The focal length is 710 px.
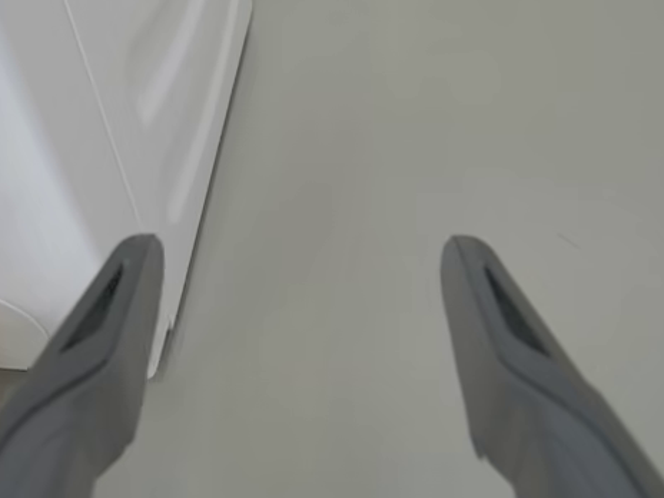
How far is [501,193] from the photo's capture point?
0.62 meters

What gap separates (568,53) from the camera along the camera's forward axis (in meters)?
0.73

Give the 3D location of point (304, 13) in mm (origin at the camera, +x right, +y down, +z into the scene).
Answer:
(-33, -268, 787)

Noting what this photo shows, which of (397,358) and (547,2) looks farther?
(547,2)

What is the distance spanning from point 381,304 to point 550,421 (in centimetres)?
47.4

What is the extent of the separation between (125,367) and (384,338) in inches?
17.93

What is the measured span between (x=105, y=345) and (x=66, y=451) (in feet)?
0.05

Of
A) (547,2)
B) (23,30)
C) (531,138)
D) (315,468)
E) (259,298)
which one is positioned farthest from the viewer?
(547,2)

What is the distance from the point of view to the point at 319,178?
2.075 ft

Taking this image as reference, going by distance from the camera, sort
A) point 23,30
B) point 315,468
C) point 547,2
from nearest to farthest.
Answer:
point 23,30 → point 315,468 → point 547,2

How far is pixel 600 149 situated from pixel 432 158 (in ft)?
0.49

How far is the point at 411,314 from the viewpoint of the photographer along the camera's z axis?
0.55m

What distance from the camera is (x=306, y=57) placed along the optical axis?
73.6 centimetres

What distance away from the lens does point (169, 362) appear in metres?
0.52

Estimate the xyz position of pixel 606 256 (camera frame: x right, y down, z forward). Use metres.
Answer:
(0.216, 0.006, 0.578)

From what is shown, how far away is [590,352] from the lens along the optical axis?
52.6 cm

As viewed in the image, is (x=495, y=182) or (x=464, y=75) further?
(x=464, y=75)

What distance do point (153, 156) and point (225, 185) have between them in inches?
7.29

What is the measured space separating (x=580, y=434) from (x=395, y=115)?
0.62 metres

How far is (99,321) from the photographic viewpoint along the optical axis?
0.09 metres

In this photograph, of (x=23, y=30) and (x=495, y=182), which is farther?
(x=495, y=182)

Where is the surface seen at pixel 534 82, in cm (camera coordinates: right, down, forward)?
(19.9, -16.6, 70.7)

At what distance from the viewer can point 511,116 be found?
2.226ft
